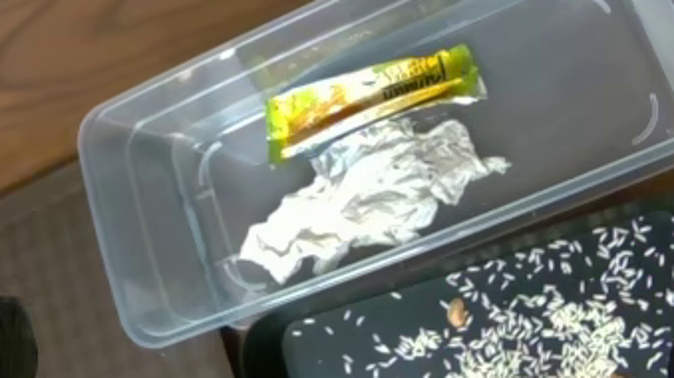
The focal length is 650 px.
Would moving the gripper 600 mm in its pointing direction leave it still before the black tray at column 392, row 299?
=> no
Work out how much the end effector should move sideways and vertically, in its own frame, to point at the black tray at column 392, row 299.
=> right 28 mm and down 189 mm
